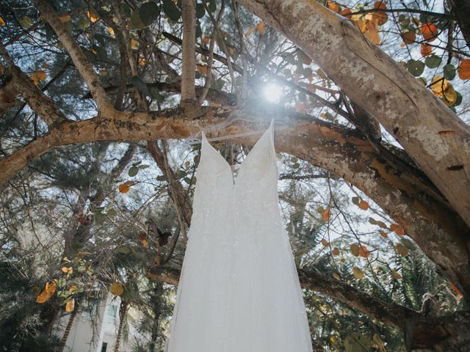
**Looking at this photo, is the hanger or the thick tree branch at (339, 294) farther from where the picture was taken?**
The thick tree branch.

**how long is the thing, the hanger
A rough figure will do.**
0.4 m.

